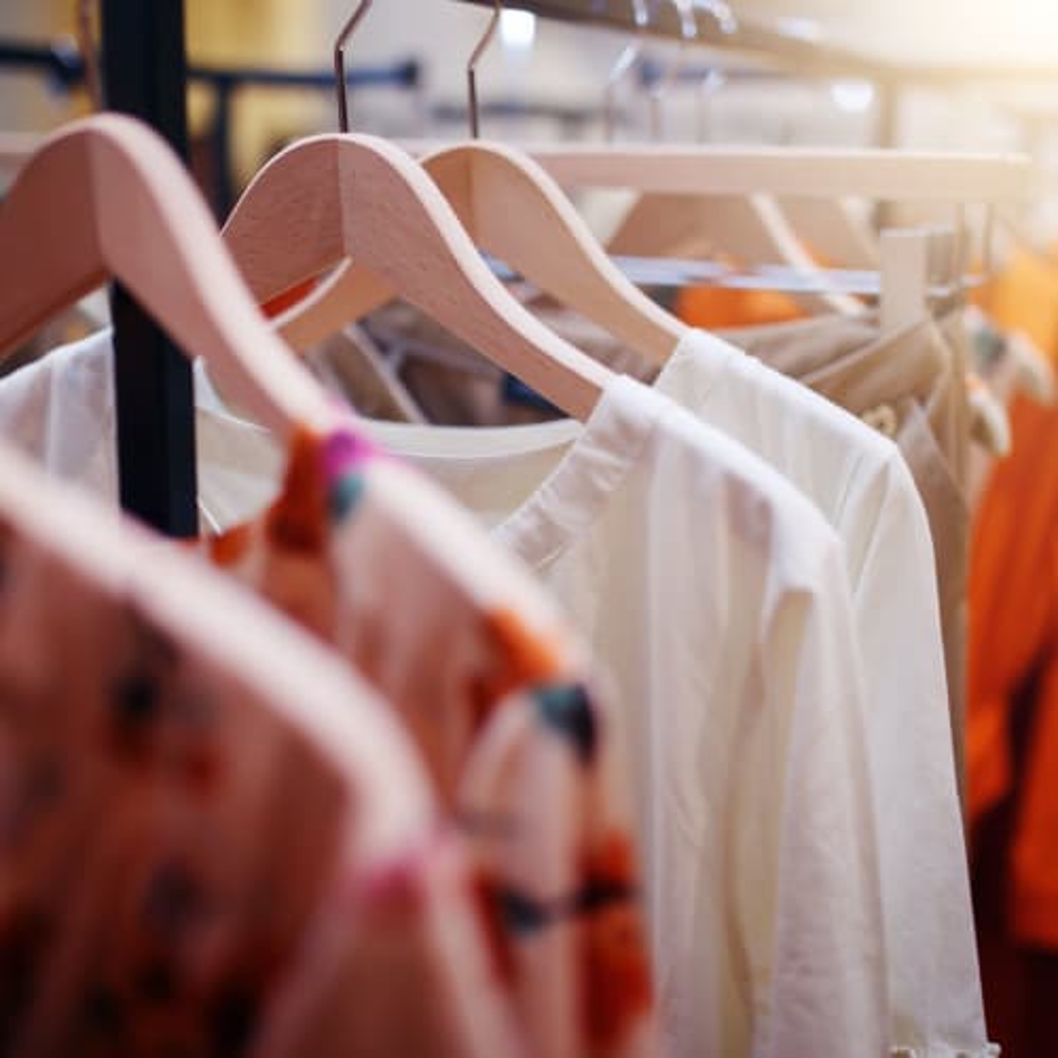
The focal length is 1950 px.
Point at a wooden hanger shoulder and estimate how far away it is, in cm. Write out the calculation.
Location: (398, 254)
Edge pixels: (263, 170), (606, 381)
Size in pixels = sqrt((606 - 263)**2 + (381 - 170)**2) = 403 px
Actual size ~ 20.6 cm
Depth = focal length * actual size / size in pixels = 1950 * 20.6 / 403 = 99.7 cm
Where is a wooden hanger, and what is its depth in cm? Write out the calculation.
Location: (515, 240)
Edge pixels: (295, 307), (684, 329)
Size in pixels = sqrt((684 - 295)**2 + (329 - 307)**2) = 390 px
Actual size ~ 22.4 cm
Depth = focal length * actual size / size in pixels = 1950 * 22.4 / 390 = 112.0 cm
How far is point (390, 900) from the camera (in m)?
0.64
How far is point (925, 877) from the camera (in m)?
0.99
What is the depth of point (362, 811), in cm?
64.8
